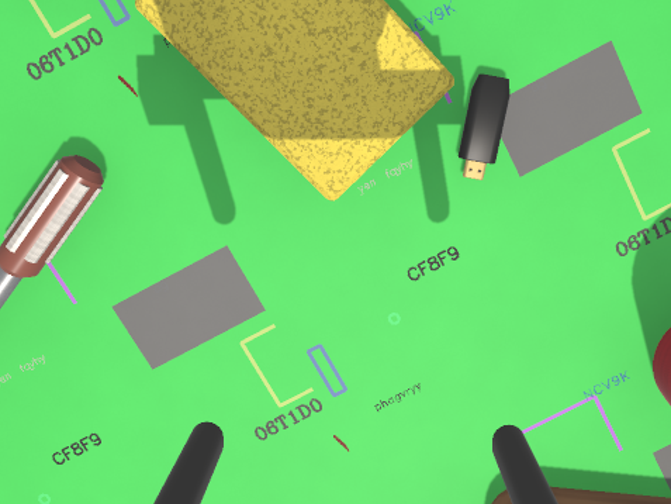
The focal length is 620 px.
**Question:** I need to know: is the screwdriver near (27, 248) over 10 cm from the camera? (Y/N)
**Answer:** Y

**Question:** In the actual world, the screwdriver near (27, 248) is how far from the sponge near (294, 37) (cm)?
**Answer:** 12.6 cm

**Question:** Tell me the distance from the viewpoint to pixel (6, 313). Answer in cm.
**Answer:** 25.9 cm

